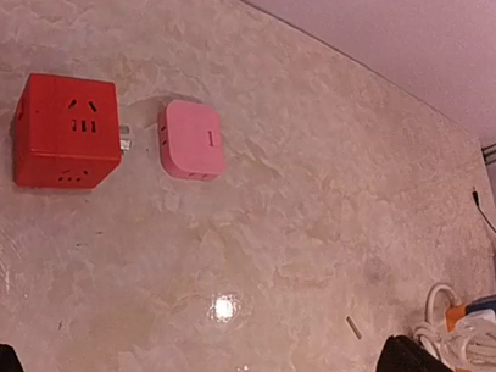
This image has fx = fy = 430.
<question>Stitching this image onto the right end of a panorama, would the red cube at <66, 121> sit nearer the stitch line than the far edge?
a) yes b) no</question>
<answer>a</answer>
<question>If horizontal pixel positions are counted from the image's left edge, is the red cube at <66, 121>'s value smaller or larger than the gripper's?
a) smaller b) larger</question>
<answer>a</answer>
